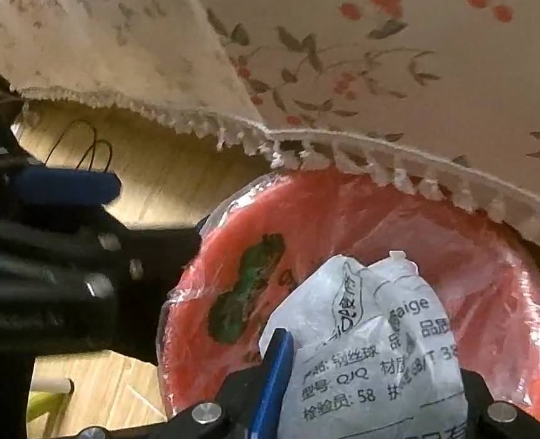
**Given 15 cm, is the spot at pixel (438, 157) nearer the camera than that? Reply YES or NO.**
NO

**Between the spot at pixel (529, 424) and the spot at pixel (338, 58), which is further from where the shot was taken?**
The spot at pixel (338, 58)

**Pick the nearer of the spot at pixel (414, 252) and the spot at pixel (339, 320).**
The spot at pixel (339, 320)

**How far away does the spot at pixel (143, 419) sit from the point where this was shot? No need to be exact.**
About 61 cm

